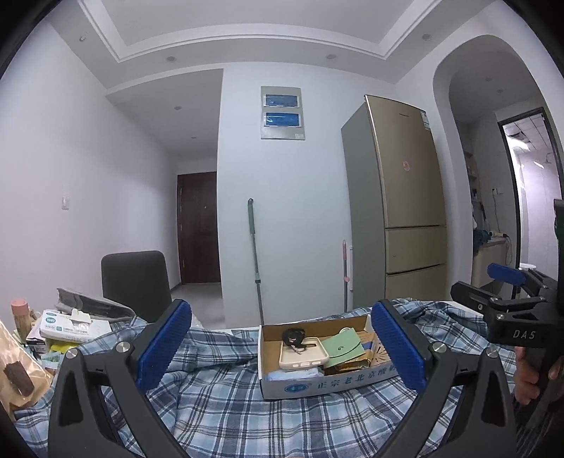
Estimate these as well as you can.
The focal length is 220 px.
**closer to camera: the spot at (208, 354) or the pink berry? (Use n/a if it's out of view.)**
n/a

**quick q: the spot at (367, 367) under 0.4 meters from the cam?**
Yes.

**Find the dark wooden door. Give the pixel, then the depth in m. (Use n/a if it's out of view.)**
(198, 227), 3.93 meters

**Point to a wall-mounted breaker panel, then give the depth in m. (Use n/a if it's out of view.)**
(280, 112), 1.47 meters

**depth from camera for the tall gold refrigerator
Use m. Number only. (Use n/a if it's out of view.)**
1.07

